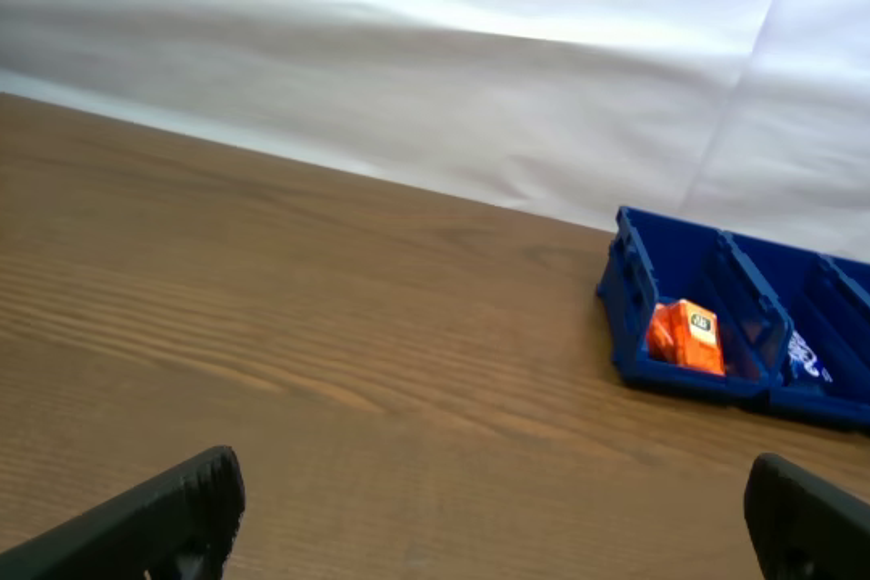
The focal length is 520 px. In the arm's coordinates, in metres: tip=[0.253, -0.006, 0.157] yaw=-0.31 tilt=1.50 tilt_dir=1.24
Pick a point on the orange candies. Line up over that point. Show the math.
Orange candies: at (688, 337)
Where the gripper would land: below the image
Error right in the image ≈ 0.165 m
Error up in the image ≈ 0.256 m
Image right, in the arm's axes = (cos(yaw), sin(yaw)) = (cos(-0.31), sin(-0.31)) = (0.952, -0.305)
Image up, in the arm's axes = (-sin(yaw), cos(yaw)) = (0.305, 0.952)
Move = error right · image right + error up · image up = 0.165 · (0.952, -0.305) + 0.256 · (0.305, 0.952) = (0.235, 0.193) m
Target = tip + move = (0.253, -0.006) + (0.235, 0.193) = (0.488, 0.187) m
Distance to move = √(0.235² + 0.193²) = 0.304 m
Lined up before the move (within 0.02 m)? 0.304 ≥ 0.02, so no
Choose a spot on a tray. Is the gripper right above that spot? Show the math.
Tray: at (737, 329)
Where the gripper would land: below the image
Error right in the image ≈ 0.209 m
Error up in the image ≈ 0.277 m
Image right, in the arm's axes = (cos(yaw), sin(yaw)) = (cos(-0.31), sin(-0.31)) = (0.952, -0.305)
Image up, in the arm's axes = (-sin(yaw), cos(yaw)) = (0.305, 0.952)
Move = error right · image right + error up · image up = 0.209 · (0.952, -0.305) + 0.277 · (0.305, 0.952) = (0.283, 0.200) m
Target = tip + move = (0.253, -0.006) + (0.283, 0.200) = (0.536, 0.194) m
Distance to move = √(0.283² + 0.200²) = 0.347 m
Lined up (within 0.02 m)? 0.347 ≥ 0.02, so no
